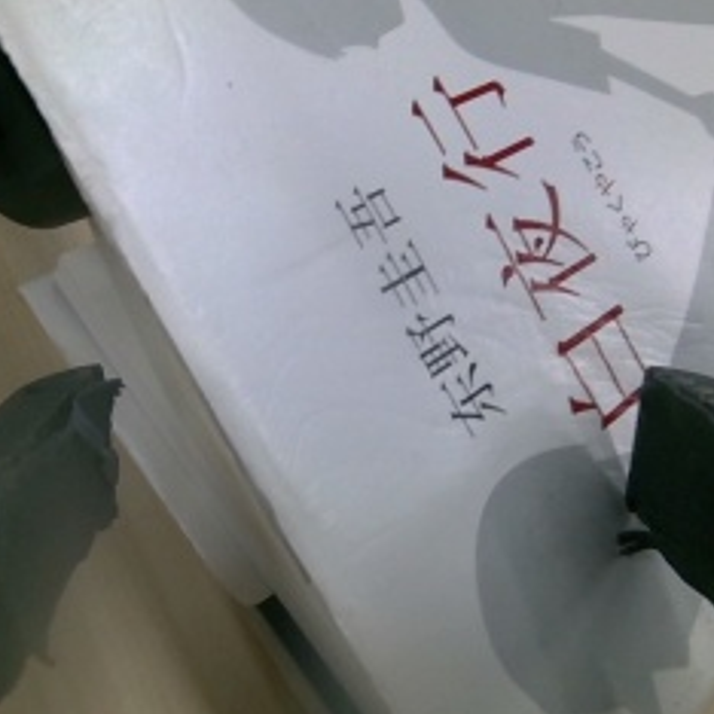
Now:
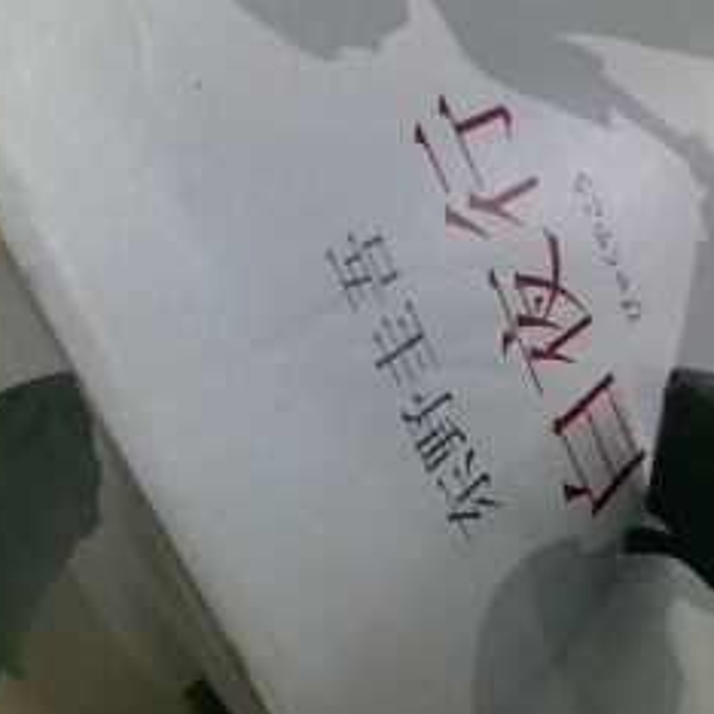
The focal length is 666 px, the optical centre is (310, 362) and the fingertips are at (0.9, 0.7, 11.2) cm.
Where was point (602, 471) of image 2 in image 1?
[611, 390]
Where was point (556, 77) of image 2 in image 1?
[550, 55]
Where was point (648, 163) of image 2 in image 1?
[653, 121]
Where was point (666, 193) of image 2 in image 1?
[676, 147]
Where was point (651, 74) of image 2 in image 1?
[655, 45]
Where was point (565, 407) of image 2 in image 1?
[569, 332]
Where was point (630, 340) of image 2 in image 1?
[639, 275]
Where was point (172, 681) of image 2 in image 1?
[247, 593]
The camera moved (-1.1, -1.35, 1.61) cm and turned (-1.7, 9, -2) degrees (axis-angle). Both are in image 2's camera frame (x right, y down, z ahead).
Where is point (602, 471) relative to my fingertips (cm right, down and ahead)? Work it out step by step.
Same point in image 1: (611, 390)
Lens distortion: small
With the camera's turn undone = (611, 390) rotated by (1.7, -9, 2) degrees = (492, 377)
Disparity in x = 492 − 602 = -110 px
Pixels from centre = 492 − 310 = 182 px
Depth = (focal length × move right − pixels from centre × move ahead) ÷ disparity = (666 × (-1.1) − 182 × 1.61) ÷ (-110) = (-732.6 − 293.02) ÷ (-110) = -1025.62 ÷ (-110) = 9.3 cm
Right of the camera = (x − centre x) × depth ÷ focal length = (602 − 310) × 9.3 ÷ 666 = 4.1 cm
Down from the camera = (y − centre y) × depth ÷ focal length = (471 − 362) × 9.3 ÷ 666 = 1.5 cm
Offset = (right, down, depth) − fingertips = (4.1, 1.5, 9.3) − (0.9, 0.7, 11.2) = (3.2, 0.8, -1.9) cm
Between the fingers? maybe
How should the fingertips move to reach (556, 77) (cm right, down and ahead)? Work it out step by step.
Same point in image 1: (550, 55)
Lens distortion: small
With the camera's turn undone = (550, 55) rotated by (1.7, -9, 2) degrees = (450, 51)
Disparity in x = 450 − 556 = -106 px
Pixels from centre = 450 − 310 = 140 px
Depth = (focal length × move right − pixels from centre × move ahead) ÷ disparity = (666 × (-1.1) − 140 × 1.61) ÷ (-106) = (-732.6 − 225.4) ÷ (-106) = -958 ÷ (-106) = 9.0 cm
Right of the camera = (x − centre x) × depth ÷ focal length = (556 − 310) × 9.0 ÷ 666 = 3.3 cm
Down from the camera = (y − centre y) × depth ÷ focal length = (77 − 362) × 9.0 ÷ 666 = -3.9 cm
Offset = (right, down, depth) − fingertips = (3.3, -3.9, 9.0) − (0.9, 0.7, 11.2) = (2.4, -4.6, -2.2) cm
Between the fingers? no
